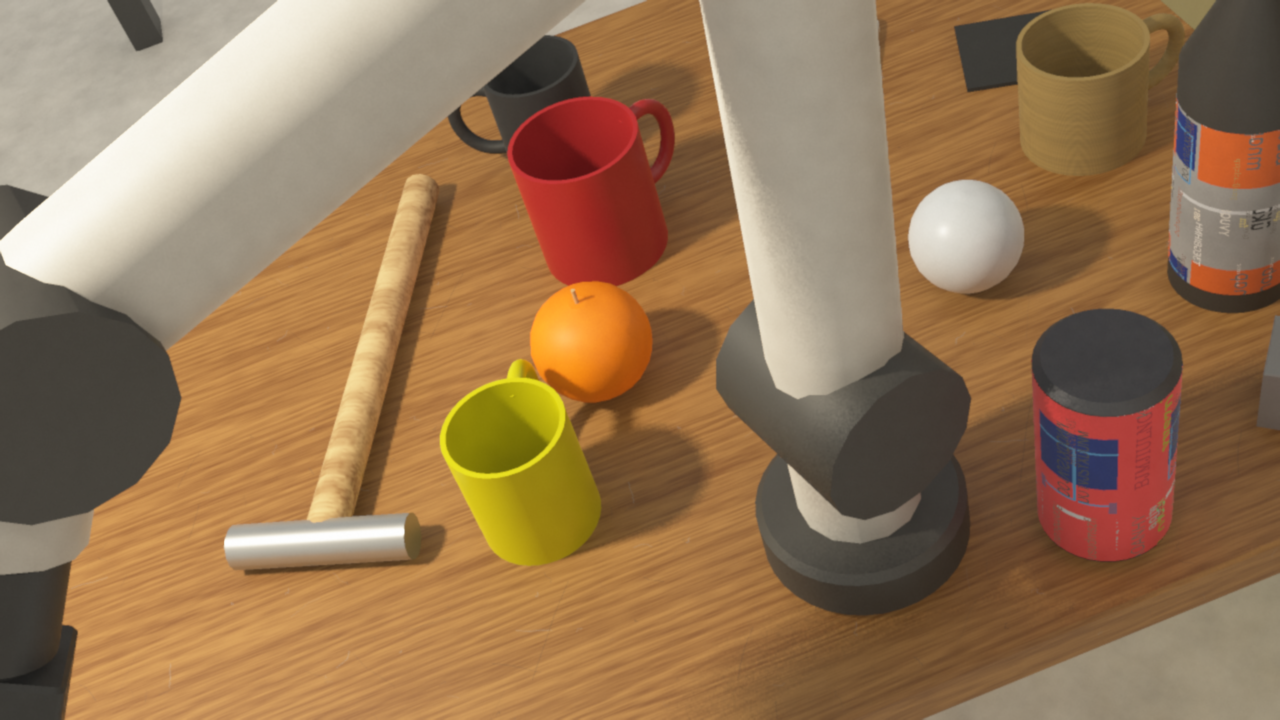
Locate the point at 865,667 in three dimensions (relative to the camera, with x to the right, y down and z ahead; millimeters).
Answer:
(112, 152, 715)

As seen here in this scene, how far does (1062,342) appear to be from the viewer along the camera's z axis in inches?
26.31

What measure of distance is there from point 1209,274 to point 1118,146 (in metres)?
0.134

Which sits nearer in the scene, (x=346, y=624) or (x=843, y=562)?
(x=843, y=562)

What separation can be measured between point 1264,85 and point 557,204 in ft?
1.327

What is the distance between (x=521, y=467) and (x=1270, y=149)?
1.354 feet

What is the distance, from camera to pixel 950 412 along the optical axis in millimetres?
667

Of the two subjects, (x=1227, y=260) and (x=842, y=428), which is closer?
(x=842, y=428)

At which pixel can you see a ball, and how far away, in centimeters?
(966,236), 82.2 centimeters

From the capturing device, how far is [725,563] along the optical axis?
77.6cm

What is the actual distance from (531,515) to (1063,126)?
0.410 m

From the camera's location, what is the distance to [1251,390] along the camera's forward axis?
2.545 ft

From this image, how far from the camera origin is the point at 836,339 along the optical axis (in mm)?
619

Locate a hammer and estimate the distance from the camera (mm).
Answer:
(355, 427), 875 mm

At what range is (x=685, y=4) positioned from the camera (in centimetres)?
114.7

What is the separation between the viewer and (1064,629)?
2.316 ft

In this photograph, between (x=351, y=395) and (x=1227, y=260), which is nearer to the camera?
(x=1227, y=260)

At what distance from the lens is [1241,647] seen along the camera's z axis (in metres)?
1.350

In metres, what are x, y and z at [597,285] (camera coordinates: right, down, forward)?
(-0.025, -0.044, 0.853)
